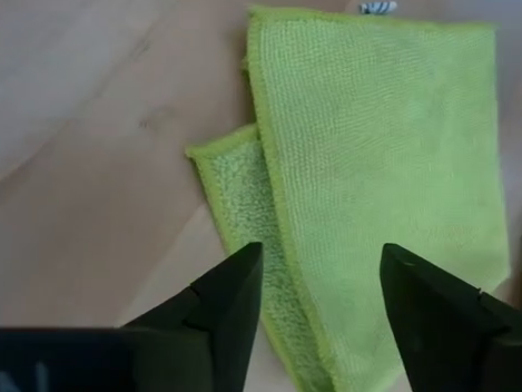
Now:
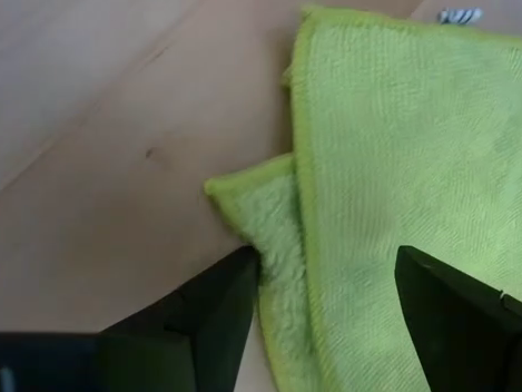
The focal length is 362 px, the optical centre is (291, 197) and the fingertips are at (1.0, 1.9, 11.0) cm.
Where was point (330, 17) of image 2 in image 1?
[272, 14]
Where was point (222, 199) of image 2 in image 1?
[199, 161]
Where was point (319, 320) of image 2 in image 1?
[293, 255]
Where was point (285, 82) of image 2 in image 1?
[244, 67]
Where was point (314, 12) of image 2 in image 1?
[258, 10]
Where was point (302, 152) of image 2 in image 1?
[263, 123]
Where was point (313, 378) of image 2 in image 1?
[293, 309]
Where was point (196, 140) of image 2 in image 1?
[176, 113]
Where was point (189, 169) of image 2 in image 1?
[174, 135]
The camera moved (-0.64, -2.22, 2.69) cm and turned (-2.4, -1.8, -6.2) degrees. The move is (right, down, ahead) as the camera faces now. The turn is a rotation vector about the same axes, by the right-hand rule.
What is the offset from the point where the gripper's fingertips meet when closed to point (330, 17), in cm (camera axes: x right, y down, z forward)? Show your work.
Match in image 1: (272, 14)
Lens distortion: small
With the camera's turn undone = (272, 14) rotated by (2.4, 1.8, 6.2) degrees = (304, -6)
Shift in x = 304 − 330 = -26 px
Pixels from centre = 304 − 291 = 13 px
Depth = (focal length × move right − pixels from centre × move ahead) / shift = (362 × (-0.64) − 13 × 2.69) / (-26) = (-231.68 − 34.97) / (-26) = -266.65 / (-26) = 10.3 cm
Right of the camera = (x − centre x) × depth / focal length = (330 − 291) × 10.3 / 362 = 1.1 cm
Down from the camera = (y − centre y) × depth / focal length = (17 − 197) × 10.3 / 362 = -5.1 cm
From the fingertips = (right, down, depth) − fingertips = (1.1, -5.1, 10.3) − (1.0, 1.9, 11.0) = (0.1, -7.0, -0.7) cm
Between the fingers? no
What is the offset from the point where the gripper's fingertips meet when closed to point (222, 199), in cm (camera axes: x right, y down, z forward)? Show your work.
Match in image 1: (199, 161)
Lens distortion: small
With the camera's turn undone = (199, 161) rotated by (2.4, 1.8, 6.2) degrees = (216, 137)
Shift in y = 137 − 199 = -62 px
Pixels from centre = 137 − 197 = -60 px
Depth = (focal length × move down − pixels from centre × move ahead) / shift = (362 × (-2.22) − (-60) × 2.69) / (-62) = (-803.64 − (-161.4)) / (-62) = -642.24 / (-62) = 10.4 cm
Right of the camera = (x − centre x) × depth / focal length = (222 − 291) × 10.4 / 362 = -2.0 cm
Down from the camera = (y − centre y) × depth / focal length = (199 − 197) × 10.4 / 362 = 0.1 cm
From the fingertips = (right, down, depth) − fingertips = (-2.0, 0.1, 10.4) − (1.0, 1.9, 11.0) = (-3.0, -1.8, -0.6) cm
Between the fingers? no
